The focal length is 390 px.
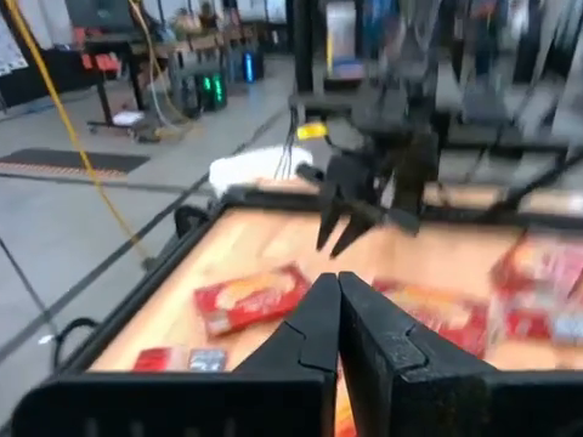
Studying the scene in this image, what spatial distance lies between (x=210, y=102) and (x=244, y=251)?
434.9 centimetres

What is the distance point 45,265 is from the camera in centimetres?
208.8

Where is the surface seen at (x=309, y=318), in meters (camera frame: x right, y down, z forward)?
(0.003, 0.019, 0.074)

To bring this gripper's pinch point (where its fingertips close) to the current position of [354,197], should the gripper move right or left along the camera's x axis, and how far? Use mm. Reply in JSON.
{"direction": "right", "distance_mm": 65}

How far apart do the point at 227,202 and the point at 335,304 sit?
73.4 cm

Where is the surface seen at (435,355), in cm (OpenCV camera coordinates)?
(2.2, 2.1, 5.9)

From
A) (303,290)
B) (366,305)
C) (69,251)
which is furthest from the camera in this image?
(69,251)

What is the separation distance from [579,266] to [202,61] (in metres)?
4.537

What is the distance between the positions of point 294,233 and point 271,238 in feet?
0.144

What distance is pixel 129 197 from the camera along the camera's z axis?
2778mm

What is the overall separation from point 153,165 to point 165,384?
3490mm

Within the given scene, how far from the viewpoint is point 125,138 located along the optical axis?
393.5 cm

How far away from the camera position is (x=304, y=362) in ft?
0.192

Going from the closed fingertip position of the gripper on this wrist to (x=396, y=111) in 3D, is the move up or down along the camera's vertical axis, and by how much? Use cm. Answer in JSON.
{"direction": "up", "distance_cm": 13.8}

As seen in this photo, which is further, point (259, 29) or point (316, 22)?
point (259, 29)

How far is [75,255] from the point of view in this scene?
2162 mm

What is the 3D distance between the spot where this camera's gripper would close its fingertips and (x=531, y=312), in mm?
495

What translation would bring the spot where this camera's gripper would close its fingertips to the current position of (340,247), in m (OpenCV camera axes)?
(0.051, 0.018, 0.411)

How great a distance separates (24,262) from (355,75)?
6.580ft

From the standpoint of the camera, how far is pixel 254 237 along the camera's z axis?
0.702 m

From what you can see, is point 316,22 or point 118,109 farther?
point 118,109

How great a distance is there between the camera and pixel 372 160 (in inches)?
18.77

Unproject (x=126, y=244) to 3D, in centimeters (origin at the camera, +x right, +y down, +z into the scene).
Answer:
(-92.5, 14.8, 224.4)

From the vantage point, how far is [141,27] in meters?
3.804

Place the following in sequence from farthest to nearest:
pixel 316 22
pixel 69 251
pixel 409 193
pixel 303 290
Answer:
pixel 69 251 > pixel 316 22 > pixel 409 193 > pixel 303 290

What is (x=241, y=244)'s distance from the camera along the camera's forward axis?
683mm

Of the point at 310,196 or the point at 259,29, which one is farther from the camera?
the point at 259,29
